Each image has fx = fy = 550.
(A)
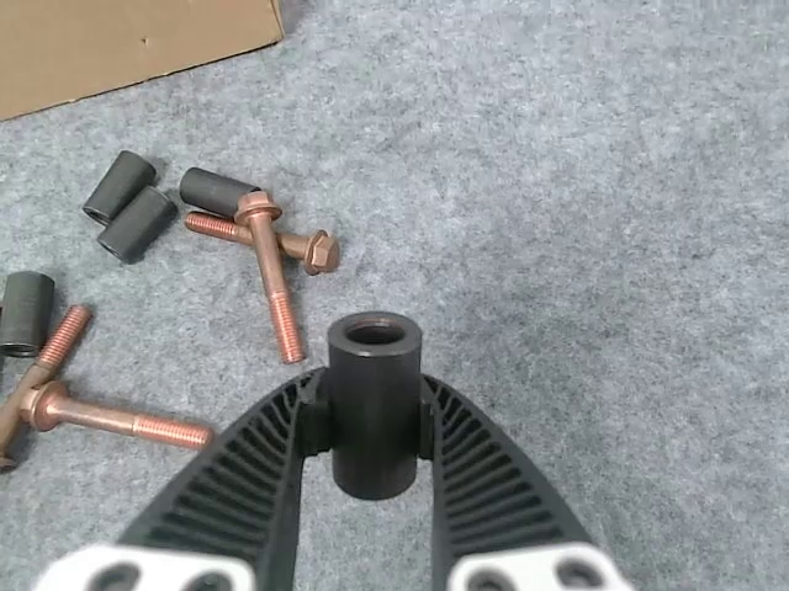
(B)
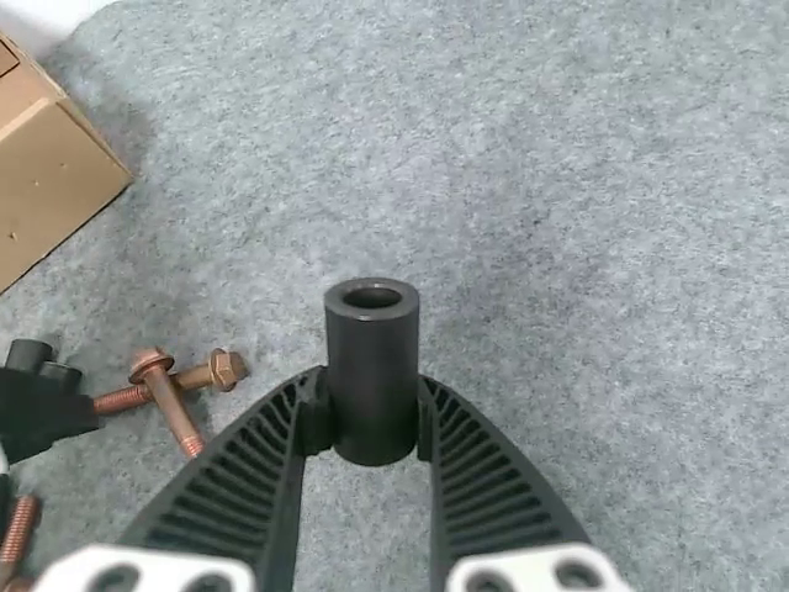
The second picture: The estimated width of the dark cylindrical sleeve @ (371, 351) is 2.0 cm.
